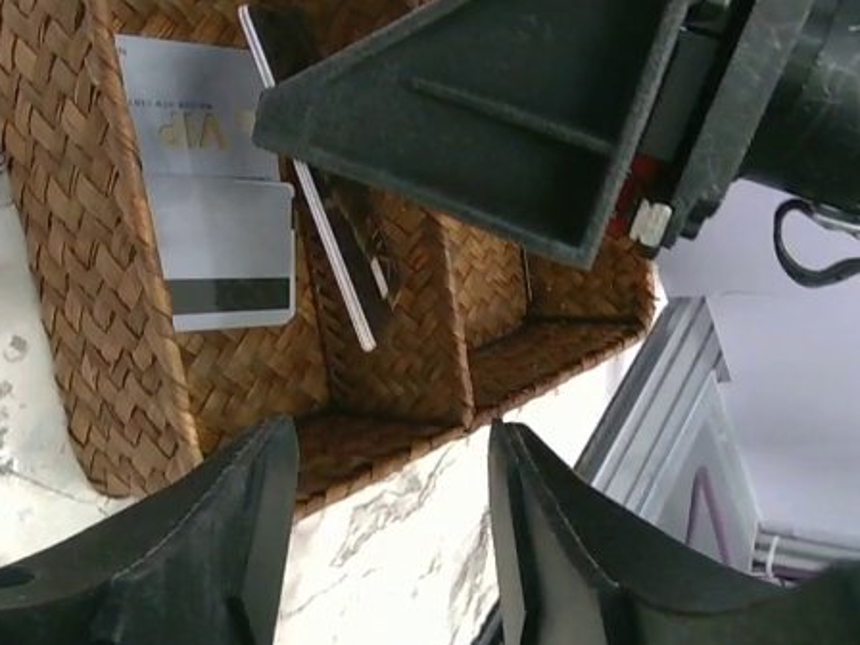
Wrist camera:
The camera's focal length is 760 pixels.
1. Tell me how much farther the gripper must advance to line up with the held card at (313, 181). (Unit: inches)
Around 2.4 inches to go.
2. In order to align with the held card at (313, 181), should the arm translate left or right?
It's left for the held card at (313, 181).
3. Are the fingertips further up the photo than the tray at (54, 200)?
No.
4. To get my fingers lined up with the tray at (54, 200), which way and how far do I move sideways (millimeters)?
Around 94 millimeters left.
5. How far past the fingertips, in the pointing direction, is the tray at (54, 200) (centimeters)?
About 8.0 centimeters along the axis.
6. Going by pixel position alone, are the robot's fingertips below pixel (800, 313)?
Yes.
